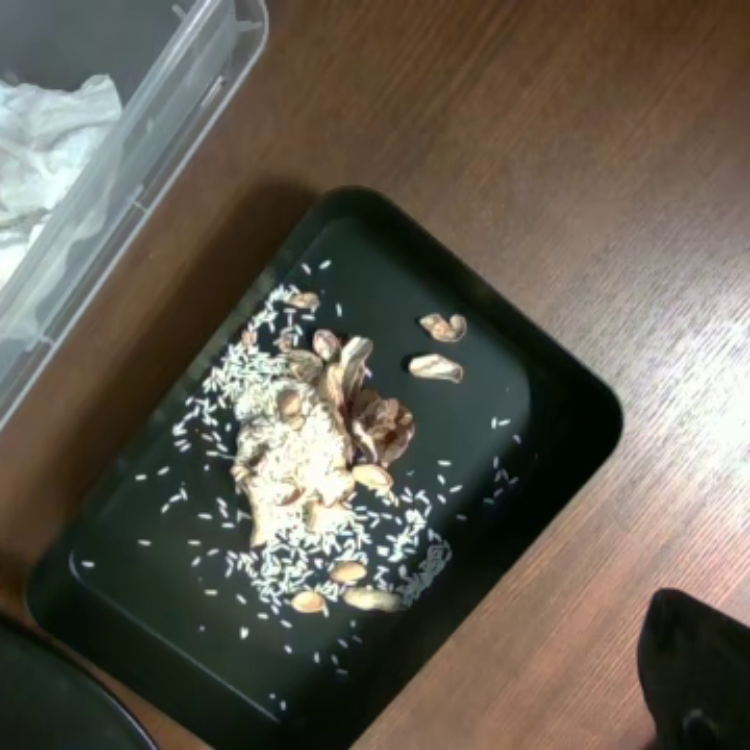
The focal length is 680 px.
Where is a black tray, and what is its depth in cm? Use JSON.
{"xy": [117, 601], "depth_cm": 37.8}
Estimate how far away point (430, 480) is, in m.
0.37
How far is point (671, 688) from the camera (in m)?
0.09
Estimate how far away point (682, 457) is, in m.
0.37
